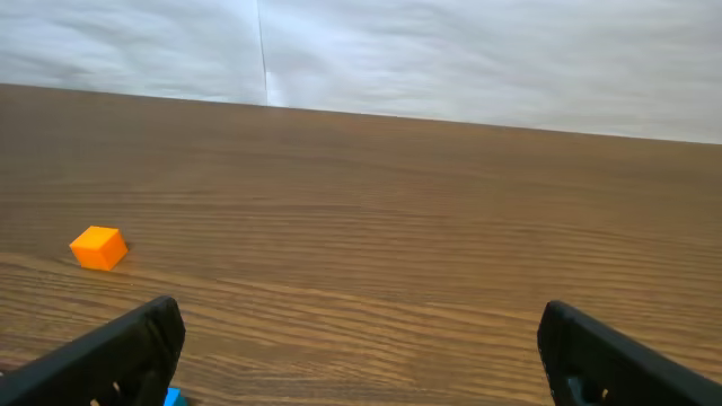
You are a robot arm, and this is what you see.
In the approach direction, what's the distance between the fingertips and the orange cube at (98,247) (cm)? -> 17.6 cm ahead.
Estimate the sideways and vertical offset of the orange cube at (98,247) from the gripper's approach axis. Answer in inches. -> The gripper should go 8.7 in to the left and 4.0 in down.
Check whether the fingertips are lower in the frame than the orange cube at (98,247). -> Yes.
